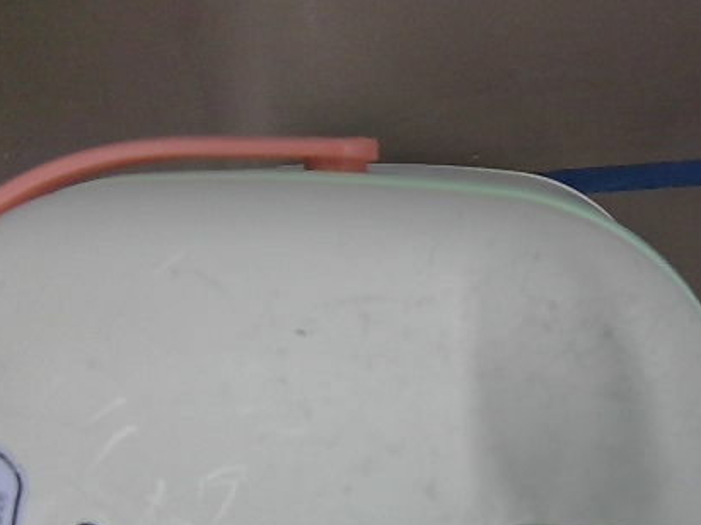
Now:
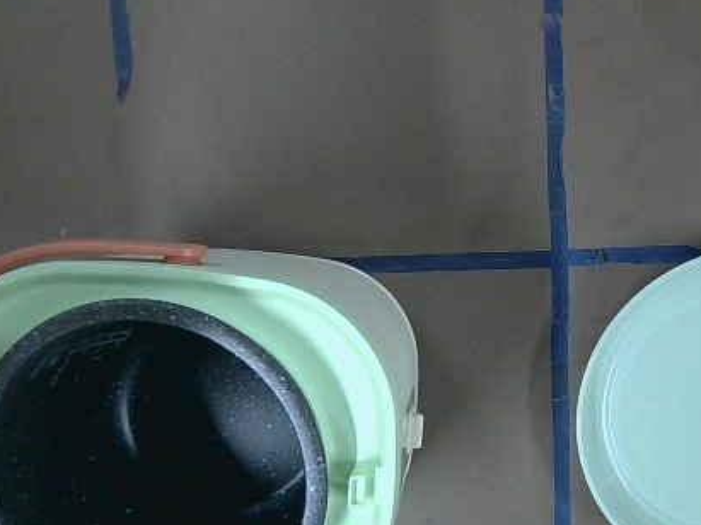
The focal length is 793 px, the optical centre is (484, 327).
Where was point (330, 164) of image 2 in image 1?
[508, 30]
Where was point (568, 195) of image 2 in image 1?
out of view
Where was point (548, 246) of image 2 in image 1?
out of view
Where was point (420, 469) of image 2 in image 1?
hidden
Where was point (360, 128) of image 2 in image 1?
out of view
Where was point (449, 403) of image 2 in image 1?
hidden
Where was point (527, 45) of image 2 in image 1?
out of view
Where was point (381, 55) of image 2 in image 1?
out of view
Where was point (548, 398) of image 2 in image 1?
out of view
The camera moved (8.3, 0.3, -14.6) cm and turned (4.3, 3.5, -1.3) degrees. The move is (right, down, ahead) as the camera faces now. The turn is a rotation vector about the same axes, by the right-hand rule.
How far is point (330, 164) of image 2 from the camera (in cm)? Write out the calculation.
Same point in image 1: (508, 30)
Lens distortion: small
With the camera's turn undone = (508, 30) rotated by (-4.3, -3.5, 1.3) degrees = (465, 96)
Disparity in x = 465 - 330 = 135 px
Pixels from centre = 465 - 484 = -19 px
Depth = (focal length * move right - pixels from centre * move ahead) / disparity = (793 * 8.3 - (-19) * (-14.6)) / 135 = (6581.9 - 277.4) / 135 = 6304.5 / 135 = 46.7 cm
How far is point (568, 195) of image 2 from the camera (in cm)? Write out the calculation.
Same point in image 1: out of view, so can't triangulate
Estimated depth ≈ 46.4 cm
